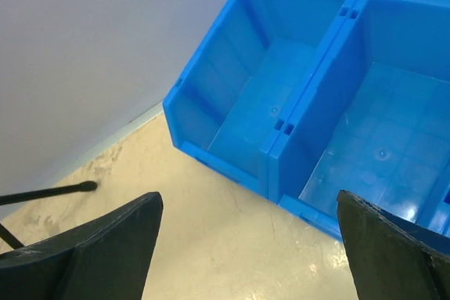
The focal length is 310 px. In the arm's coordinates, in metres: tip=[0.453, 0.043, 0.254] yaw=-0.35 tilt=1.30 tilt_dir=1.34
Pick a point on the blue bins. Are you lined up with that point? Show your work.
Blue bins: at (322, 125)
Going straight down, the gripper lands at: (329, 252)
Gap right in the image ≈ 0.014 m (measured in the arm's xy plane; from this camera angle, the point appears left of the landing spot)
Gap up in the image ≈ 0.130 m
Image right, in the arm's axes = (cos(yaw), sin(yaw)) = (cos(-0.35), sin(-0.35)) = (0.939, -0.343)
Image up, in the arm's axes = (-sin(yaw), cos(yaw)) = (0.343, 0.939)
Move = gap right × image right + gap up × image up = 0.014 × (0.939, -0.343) + 0.130 × (0.343, 0.939) = (0.058, 0.117) m
New position = tip + move = (0.453, 0.043) + (0.058, 0.117) = (0.511, 0.160) m
Length of the move = √(0.058² + 0.117²) = 0.131 m
Lined up (within 0.02 m)? 0.131 ≥ 0.02, so no
